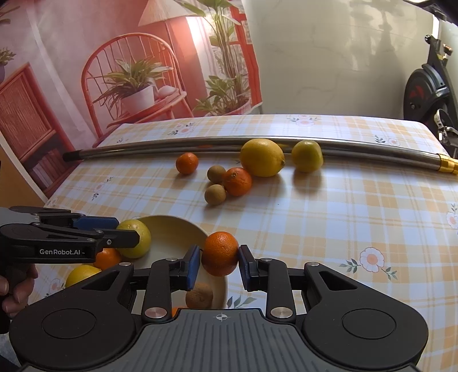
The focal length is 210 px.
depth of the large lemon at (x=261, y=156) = 27 centimetres
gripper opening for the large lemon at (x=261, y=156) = 6 centimetres
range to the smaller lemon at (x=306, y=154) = 27 centimetres
